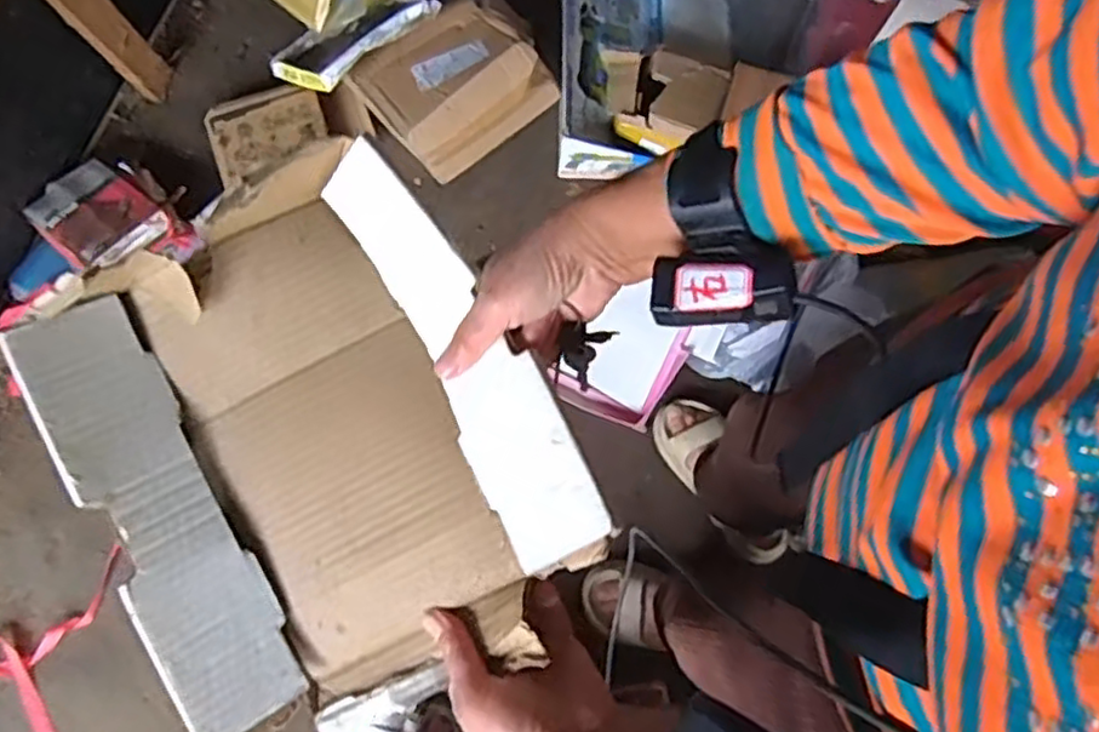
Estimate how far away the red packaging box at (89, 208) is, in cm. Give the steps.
Edge pixels: (59, 177), (135, 253)
Real size ≈ 17.7 cm
Size in the image = sqrt((135 - 59)^2 + (253 - 177)^2) = 107 px
Focal length ≈ 800 px
Depth = focal length * real size / size in the image = 800 * 17.7 / 107 = 132.3 cm
